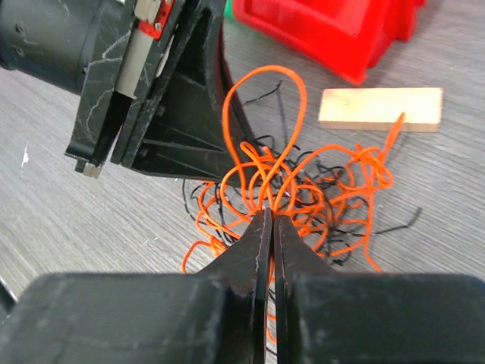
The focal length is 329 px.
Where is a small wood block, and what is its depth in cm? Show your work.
Pixel: (380, 108)
Opposite edges: (319, 110), (442, 110)
Size in pixels = 442 - 319 = 123 px
Actual size ~ 7.6 cm
Depth = focal length * actual size / size in pixels = 329 * 7.6 / 123 = 20.3 cm
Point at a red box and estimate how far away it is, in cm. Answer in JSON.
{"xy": [335, 23], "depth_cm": 20.1}
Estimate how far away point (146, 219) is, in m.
0.267
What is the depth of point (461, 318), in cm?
3.2
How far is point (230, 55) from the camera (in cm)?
28.1
